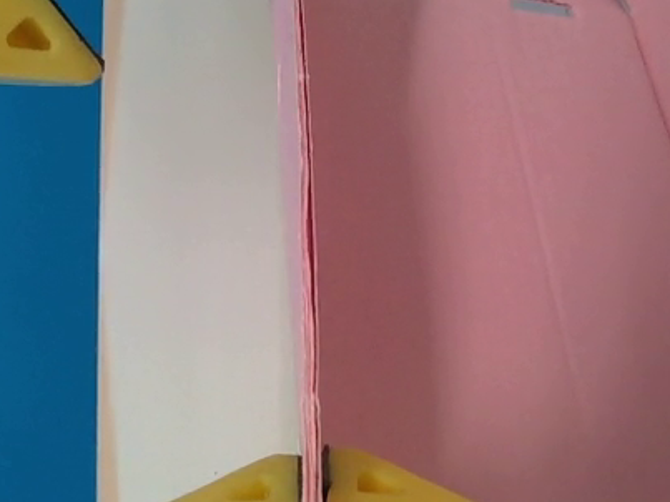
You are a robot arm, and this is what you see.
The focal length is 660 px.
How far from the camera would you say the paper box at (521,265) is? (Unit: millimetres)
~121 mm
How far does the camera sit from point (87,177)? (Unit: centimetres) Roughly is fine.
~38 cm
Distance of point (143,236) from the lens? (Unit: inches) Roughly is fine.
~16 in
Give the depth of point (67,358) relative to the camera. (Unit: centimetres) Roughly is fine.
~38 cm
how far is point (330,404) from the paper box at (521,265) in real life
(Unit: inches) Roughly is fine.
~2 in
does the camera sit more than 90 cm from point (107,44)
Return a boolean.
false
